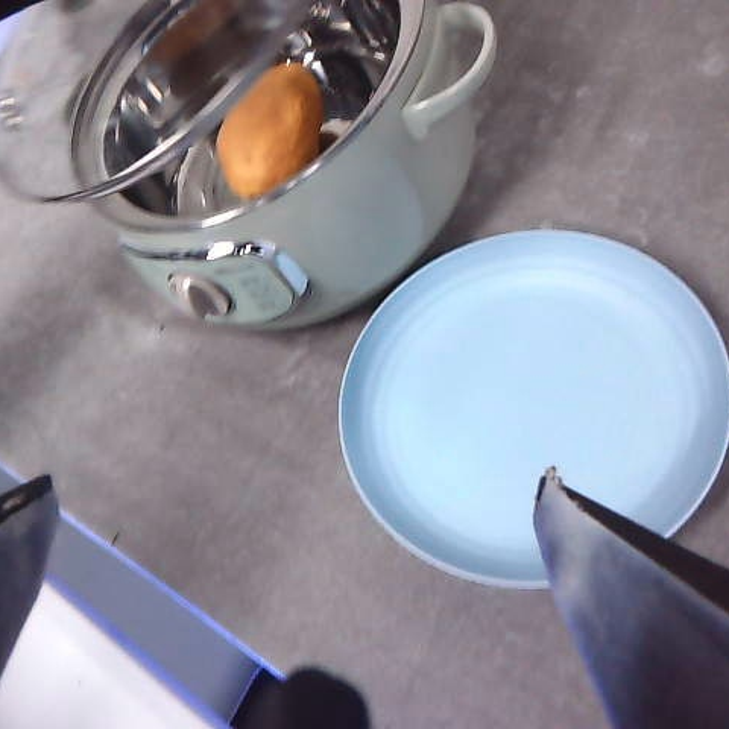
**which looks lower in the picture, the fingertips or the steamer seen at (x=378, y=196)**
The fingertips

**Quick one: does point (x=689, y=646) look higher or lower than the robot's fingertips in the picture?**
Lower

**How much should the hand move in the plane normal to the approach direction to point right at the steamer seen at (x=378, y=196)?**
Right 0.044 m and up 0.022 m

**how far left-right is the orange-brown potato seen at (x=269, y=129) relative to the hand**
Left 0.018 m

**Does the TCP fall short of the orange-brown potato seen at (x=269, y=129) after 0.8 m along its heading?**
Nope

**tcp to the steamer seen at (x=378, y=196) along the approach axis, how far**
Around 0.266 m

